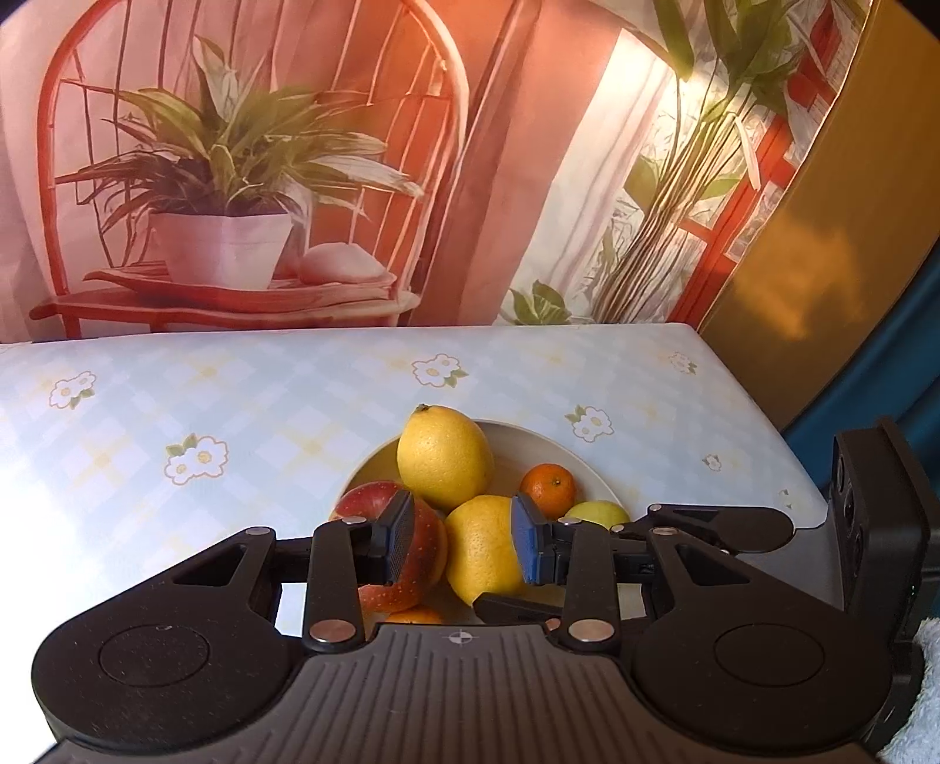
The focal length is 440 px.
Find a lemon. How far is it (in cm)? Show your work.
Position in the image: (445, 457)
Endpoints: (403, 429), (487, 487)
Apparent size = √((487 - 403)² + (487 - 429)²) = 102 px
Real size ≈ 5.7 cm
Depth = focal length × real size / apparent size = 440 × 5.7 / 102 = 24.6 cm
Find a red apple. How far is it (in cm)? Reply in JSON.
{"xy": [422, 569], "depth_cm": 19.2}
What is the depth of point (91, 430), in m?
0.229
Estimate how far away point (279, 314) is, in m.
0.423
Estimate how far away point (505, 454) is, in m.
0.300
